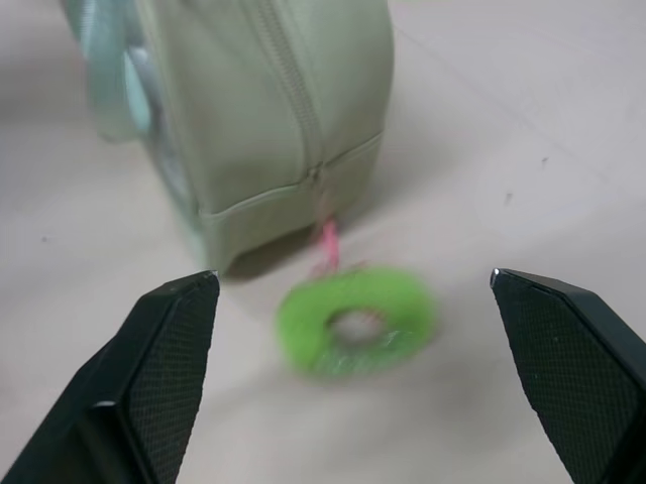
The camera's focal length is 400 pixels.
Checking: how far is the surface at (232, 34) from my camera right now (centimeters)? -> 14 cm
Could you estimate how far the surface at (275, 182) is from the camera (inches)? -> 7 in
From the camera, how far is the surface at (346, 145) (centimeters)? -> 18 cm
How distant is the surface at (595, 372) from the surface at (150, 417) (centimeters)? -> 7 cm
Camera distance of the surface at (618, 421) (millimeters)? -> 60 mm
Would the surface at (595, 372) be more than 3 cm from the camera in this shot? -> yep
